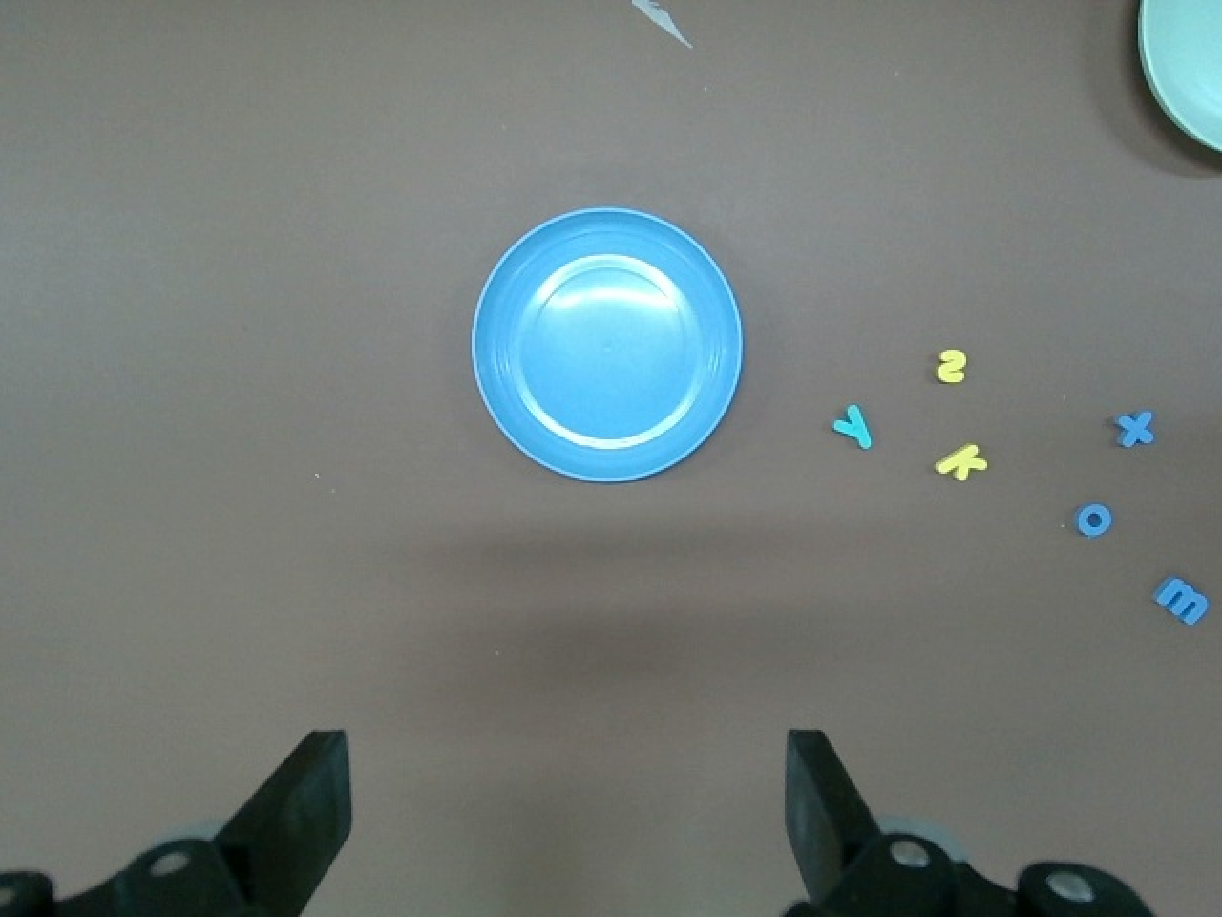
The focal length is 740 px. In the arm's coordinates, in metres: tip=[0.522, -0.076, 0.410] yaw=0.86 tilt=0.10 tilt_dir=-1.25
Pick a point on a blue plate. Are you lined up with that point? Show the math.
Blue plate: pixel (608, 329)
Spot straight below the gripper: (630, 458)
Gap right in the image ≈ -0.016 m
Gap up in the image ≈ 0.096 m
Image right, in the arm's axes = (cos(yaw), sin(yaw)) = (cos(0.86), sin(0.86)) = (0.652, 0.758)
Image up, in the arm's axes = (-sin(yaw), cos(yaw)) = (-0.758, 0.652)
Move = gap right * image right + gap up * image up = -0.016 * (0.652, 0.758) + 0.096 * (-0.758, 0.652) = (-0.083, 0.050) m
Target = tip + move = (0.522, -0.076) + (-0.083, 0.050) = (0.439, -0.026) m
Distance to move = sqrt((-0.083)^2 + 0.050^2) = 0.097 m
Lined up (within 0.02 m)? 0.097 >= 0.02, so no
